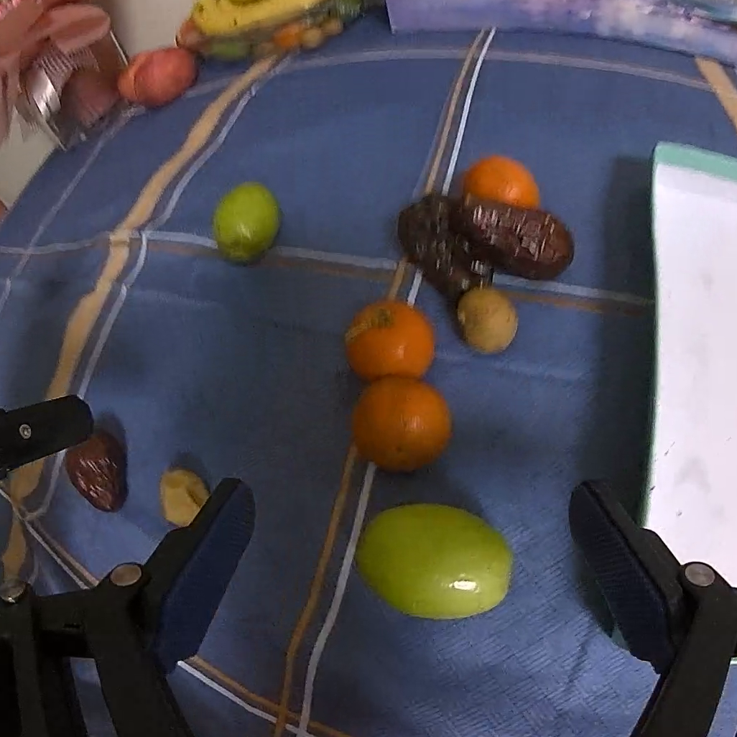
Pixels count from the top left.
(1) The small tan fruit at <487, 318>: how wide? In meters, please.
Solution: 0.023m
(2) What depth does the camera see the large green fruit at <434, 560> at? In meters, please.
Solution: 0.122m
